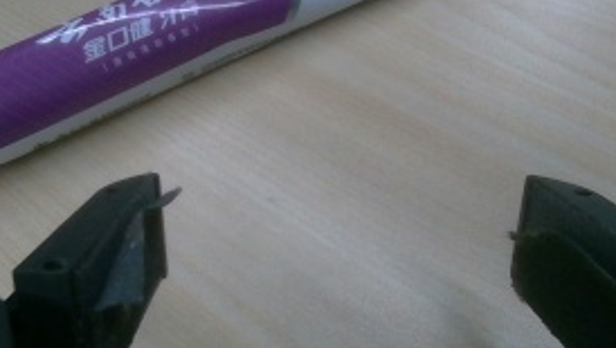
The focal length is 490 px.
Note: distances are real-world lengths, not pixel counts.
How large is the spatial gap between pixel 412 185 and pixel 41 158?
117 millimetres

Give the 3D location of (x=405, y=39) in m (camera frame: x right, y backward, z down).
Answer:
(0.034, -0.171, -0.047)

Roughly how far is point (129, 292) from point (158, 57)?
0.091 metres

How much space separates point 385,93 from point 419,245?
0.053m

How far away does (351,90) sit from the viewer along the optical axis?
0.529ft

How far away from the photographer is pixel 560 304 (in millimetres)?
83

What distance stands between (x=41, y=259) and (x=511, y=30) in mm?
162

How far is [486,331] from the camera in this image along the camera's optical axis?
121 millimetres

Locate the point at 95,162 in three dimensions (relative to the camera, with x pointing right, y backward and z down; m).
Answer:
(-0.067, -0.153, -0.004)

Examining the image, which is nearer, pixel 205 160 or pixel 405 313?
pixel 405 313

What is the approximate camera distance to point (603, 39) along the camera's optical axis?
0.544 feet

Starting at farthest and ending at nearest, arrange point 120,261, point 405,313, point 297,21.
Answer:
1. point 297,21
2. point 405,313
3. point 120,261

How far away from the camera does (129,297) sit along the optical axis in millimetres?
76

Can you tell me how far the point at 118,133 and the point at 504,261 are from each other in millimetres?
123

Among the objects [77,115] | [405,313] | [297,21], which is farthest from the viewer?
[297,21]

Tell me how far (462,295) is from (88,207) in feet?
0.302

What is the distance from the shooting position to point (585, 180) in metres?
0.140

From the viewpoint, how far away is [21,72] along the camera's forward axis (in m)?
0.135

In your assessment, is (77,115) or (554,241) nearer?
(554,241)

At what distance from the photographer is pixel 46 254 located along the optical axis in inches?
2.48

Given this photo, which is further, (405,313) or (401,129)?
(401,129)

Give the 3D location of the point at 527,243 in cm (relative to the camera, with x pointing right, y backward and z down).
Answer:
(4.1, -9.3, 1.3)

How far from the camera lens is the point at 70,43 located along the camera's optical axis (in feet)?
0.455
